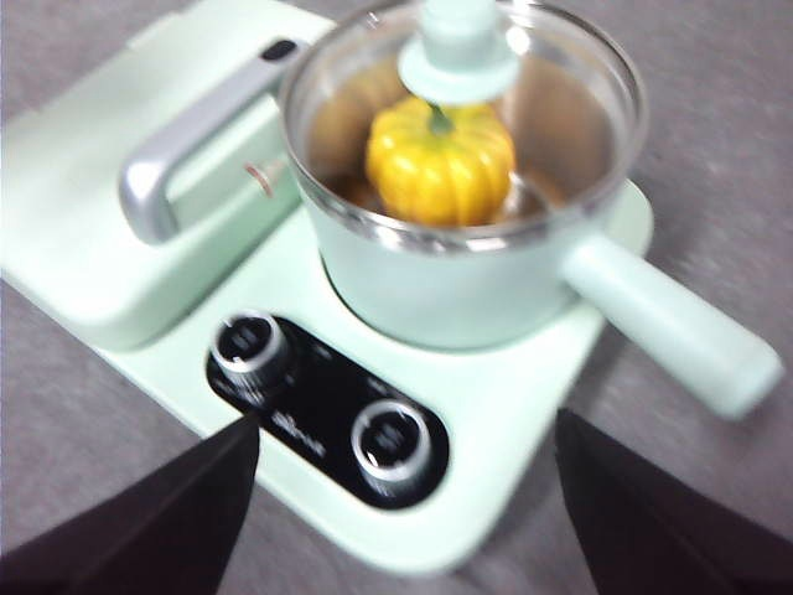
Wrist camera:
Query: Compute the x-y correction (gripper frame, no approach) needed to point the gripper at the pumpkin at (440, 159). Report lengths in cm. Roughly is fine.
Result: right: 2 centimeters; up: 3 centimeters
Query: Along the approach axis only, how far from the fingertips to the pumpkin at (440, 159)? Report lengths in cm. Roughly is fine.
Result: 19 centimeters
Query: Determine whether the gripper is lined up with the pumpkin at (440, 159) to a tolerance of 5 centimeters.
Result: yes
